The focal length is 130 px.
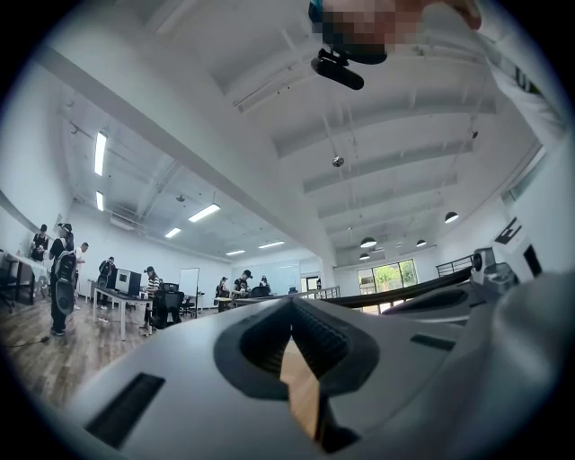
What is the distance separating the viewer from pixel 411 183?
11.332 ft

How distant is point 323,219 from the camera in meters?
5.013

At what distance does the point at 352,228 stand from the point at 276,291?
422.4 centimetres

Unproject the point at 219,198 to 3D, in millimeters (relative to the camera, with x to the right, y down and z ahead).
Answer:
(-1986, -932, 3646)

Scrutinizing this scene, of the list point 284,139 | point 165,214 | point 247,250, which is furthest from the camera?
point 247,250

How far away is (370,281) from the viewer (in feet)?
16.815

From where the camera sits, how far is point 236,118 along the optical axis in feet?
5.014

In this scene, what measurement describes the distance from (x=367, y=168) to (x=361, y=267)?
4.246 m

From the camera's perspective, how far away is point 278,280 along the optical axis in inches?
226.90

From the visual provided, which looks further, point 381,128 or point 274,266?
point 274,266

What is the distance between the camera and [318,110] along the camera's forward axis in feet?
6.146

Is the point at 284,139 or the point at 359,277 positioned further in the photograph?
the point at 359,277

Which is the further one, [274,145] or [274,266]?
[274,266]

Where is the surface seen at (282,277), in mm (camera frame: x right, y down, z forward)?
(-236, 2085, 5782)

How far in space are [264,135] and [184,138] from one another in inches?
68.03

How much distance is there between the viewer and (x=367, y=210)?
4.612 m

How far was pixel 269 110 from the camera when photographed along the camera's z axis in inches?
71.22

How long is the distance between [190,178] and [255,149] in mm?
2136

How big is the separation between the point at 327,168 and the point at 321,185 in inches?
19.64

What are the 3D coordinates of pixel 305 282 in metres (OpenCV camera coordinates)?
(0.735, 2.263, 5.575)

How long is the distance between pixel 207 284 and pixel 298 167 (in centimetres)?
619.7

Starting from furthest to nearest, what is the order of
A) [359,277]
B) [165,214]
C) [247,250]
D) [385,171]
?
[247,250] → [359,277] → [165,214] → [385,171]

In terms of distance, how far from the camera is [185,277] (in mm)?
3805
